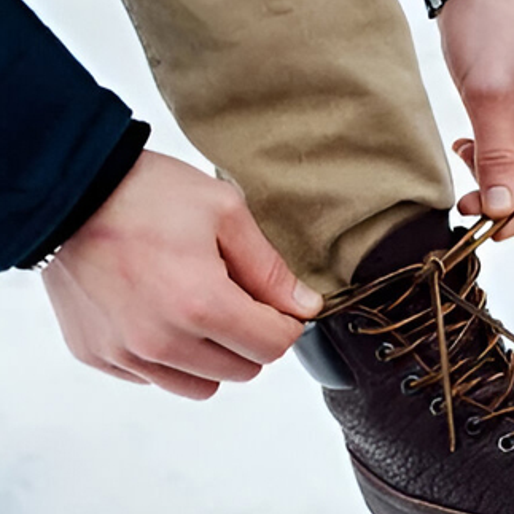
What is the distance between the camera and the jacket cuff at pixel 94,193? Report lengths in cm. 57.0 cm.
